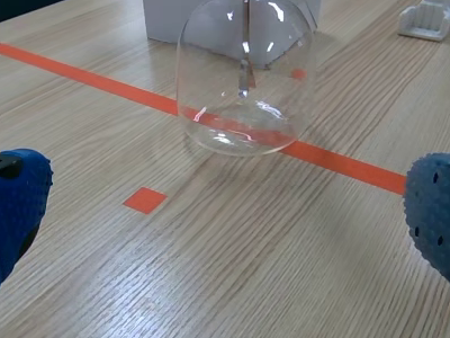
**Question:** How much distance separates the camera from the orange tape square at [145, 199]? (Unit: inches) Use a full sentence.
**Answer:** Seen from the camera, the orange tape square at [145, 199] lies at a depth of 10.5in.

